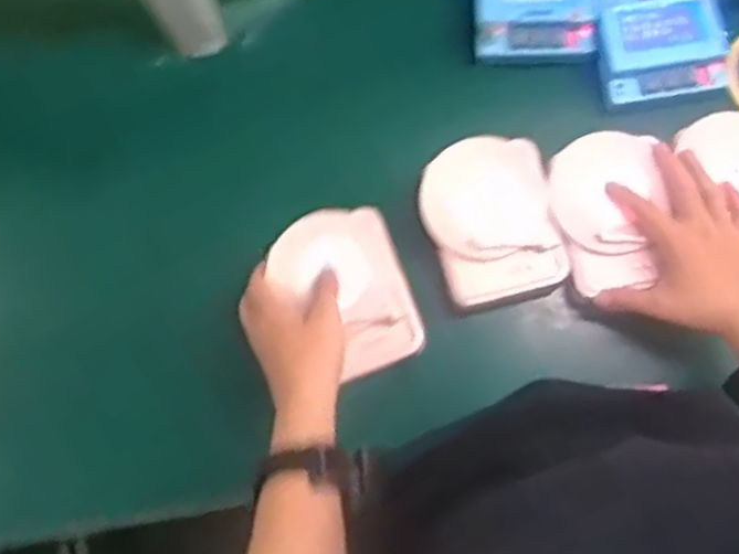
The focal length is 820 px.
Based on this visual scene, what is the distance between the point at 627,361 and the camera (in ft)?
2.273

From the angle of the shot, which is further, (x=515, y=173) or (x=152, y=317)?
(x=152, y=317)

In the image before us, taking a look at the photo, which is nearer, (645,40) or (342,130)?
(645,40)

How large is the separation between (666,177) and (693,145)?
3.8 cm

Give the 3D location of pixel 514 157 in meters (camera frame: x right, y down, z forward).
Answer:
(0.121, -0.100, 0.670)

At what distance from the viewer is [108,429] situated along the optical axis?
36.73 inches

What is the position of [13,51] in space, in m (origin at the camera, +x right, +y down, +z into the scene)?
(-0.373, -0.239, 0.880)

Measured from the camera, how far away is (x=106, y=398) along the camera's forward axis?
936mm

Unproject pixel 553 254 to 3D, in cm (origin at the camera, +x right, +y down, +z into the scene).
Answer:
(14.9, -1.8, 65.1)

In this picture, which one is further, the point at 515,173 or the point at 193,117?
the point at 193,117

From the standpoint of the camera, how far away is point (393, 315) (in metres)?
0.661

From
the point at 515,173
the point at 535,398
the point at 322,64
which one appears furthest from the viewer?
the point at 322,64

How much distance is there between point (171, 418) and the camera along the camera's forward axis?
954 mm

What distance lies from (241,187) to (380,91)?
19.7 cm

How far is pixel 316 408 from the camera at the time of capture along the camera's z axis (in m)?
0.587

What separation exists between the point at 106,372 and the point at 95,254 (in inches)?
5.15

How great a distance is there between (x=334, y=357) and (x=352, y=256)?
9.4 cm

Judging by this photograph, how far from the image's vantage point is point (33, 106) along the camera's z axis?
2.942 ft

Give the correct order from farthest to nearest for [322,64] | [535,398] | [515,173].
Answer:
[322,64], [515,173], [535,398]

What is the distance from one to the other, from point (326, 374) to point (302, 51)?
0.440m

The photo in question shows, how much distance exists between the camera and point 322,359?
606 millimetres

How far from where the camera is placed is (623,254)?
0.637m

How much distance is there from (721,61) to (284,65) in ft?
1.527
